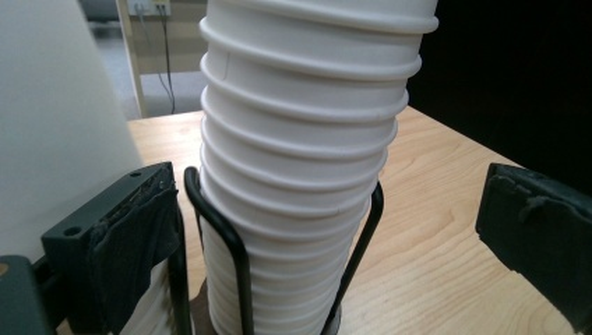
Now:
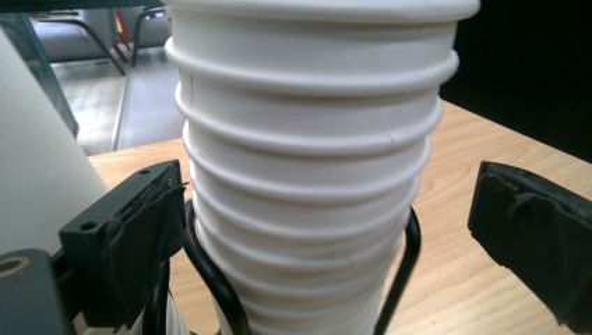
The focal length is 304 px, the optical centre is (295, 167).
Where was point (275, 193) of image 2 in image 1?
[290, 150]
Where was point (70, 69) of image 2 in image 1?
out of view
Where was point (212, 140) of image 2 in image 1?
[240, 108]
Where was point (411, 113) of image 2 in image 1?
[389, 96]
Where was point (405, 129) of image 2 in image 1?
[384, 107]
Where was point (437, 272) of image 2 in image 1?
[387, 243]
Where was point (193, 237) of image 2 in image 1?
[202, 195]
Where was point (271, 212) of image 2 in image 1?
[283, 167]
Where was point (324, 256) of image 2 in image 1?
[319, 203]
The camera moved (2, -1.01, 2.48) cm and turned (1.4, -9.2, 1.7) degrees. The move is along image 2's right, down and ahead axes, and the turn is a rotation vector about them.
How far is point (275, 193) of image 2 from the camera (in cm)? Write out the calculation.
In image 1: (290, 150)
Lens distortion: small
With the camera's turn undone = (290, 150) rotated by (-1.4, 9.2, -1.7) degrees = (339, 157)
Parallax in x = 339 - 275 = 64 px
Pixels from centre = 339 - 295 = 44 px
Depth = (focal length * move right - pixels from centre * move ahead) / parallax = (304 * 2 - 44 * 2.48) / 64 = (608 - 109.12) / 64 = 498.88 / 64 = 7.8 cm
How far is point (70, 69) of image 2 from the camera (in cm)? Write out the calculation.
In image 1: out of view, so can't triangulate
Depth ~ 305.0 cm
